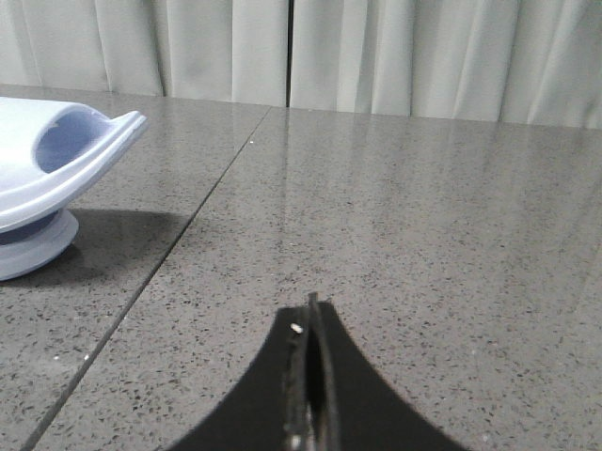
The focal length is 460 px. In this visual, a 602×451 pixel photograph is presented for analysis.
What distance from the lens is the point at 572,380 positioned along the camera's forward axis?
22.6cm

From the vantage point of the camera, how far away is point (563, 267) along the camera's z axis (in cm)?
32.4

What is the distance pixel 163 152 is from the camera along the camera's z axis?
495mm

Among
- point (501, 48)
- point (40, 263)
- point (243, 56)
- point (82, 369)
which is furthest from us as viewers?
point (243, 56)

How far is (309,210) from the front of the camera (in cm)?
38.4

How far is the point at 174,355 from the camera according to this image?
227 millimetres

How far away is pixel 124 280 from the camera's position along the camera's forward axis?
0.920 feet

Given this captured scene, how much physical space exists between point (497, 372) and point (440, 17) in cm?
57.0

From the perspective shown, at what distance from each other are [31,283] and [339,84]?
0.551 m

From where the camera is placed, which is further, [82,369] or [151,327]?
[151,327]

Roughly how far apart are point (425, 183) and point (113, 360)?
0.332m

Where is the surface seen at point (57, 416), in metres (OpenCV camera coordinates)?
(-0.099, 0.083, 0.192)

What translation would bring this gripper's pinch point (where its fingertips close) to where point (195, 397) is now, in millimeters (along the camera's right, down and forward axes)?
(-48, 48, 88)

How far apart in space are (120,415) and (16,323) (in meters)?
0.091

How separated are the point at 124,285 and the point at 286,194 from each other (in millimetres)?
177

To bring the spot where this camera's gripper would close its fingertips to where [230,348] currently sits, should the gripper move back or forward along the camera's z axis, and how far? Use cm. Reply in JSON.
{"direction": "forward", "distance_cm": 11.6}

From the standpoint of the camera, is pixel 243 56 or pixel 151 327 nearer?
pixel 151 327

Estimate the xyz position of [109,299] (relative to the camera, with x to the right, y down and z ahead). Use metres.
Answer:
(-0.107, 0.048, 0.264)

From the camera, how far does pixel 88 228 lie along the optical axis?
13.16 inches

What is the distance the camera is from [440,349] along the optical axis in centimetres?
24.1

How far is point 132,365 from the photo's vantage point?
0.219m

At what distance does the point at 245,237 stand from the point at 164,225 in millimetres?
63

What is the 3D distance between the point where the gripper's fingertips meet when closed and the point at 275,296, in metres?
0.159

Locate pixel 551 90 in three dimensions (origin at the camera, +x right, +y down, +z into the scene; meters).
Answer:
(0.368, -0.180, 0.678)

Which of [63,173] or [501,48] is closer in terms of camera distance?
[63,173]

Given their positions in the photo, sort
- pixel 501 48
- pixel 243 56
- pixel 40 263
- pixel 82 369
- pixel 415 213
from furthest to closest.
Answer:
pixel 243 56
pixel 501 48
pixel 415 213
pixel 40 263
pixel 82 369

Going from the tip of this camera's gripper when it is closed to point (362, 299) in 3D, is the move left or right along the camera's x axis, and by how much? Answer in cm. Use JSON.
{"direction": "right", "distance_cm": 3.6}
